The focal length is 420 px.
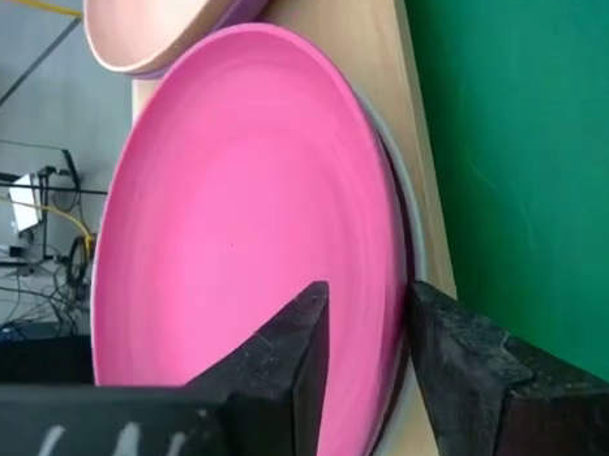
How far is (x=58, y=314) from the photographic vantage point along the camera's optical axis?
2332mm

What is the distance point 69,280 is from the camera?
7.699 ft

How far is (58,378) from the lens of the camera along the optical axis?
6.529ft

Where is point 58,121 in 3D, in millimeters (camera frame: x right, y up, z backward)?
(-1576, 682, -2815)

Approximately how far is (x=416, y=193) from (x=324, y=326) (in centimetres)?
6.5

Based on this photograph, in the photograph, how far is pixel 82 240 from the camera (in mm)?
2383

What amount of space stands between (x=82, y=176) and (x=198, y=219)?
8.505ft

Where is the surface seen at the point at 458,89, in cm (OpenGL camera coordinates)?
(6.6, 6.0, -17.8)

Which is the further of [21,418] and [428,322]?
[428,322]

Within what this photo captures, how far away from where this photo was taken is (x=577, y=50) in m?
0.148

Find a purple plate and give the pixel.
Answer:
(243,7)

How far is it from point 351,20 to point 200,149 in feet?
0.299

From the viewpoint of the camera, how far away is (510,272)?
157 mm

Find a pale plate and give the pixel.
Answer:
[417,236]

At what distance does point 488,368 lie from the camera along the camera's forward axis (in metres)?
0.063

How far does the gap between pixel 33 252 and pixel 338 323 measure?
9.509 ft

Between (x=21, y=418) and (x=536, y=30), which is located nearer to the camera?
(x=21, y=418)

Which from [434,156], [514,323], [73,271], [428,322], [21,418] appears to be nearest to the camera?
[21,418]

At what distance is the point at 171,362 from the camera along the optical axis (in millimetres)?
209
